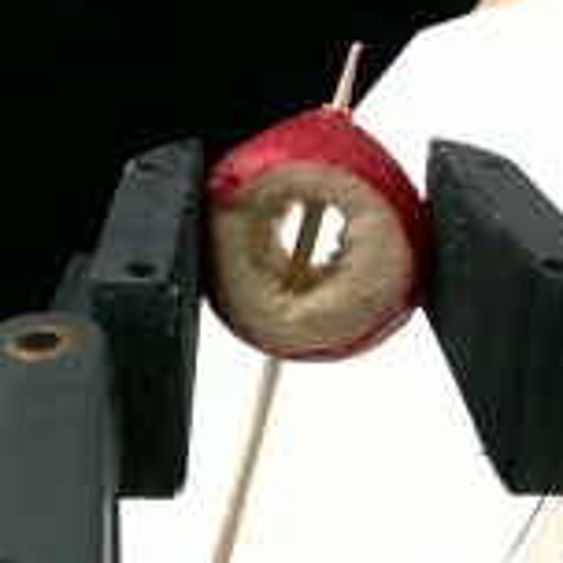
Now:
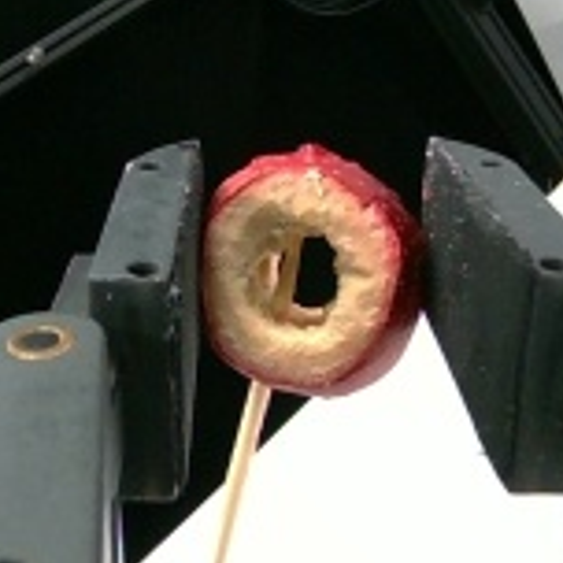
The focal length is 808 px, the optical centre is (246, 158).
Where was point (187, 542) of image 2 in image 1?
hidden
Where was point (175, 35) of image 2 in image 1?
out of view
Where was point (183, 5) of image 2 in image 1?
out of view
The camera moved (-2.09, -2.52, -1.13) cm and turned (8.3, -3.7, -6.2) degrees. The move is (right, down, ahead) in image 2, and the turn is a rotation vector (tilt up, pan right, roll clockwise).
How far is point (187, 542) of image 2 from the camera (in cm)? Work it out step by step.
In image 1: hidden, so can't triangulate
Depth by eye: about 45.3 cm
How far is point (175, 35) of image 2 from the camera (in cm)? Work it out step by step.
In image 1: out of view, so can't triangulate
Depth by eye: about 130.5 cm
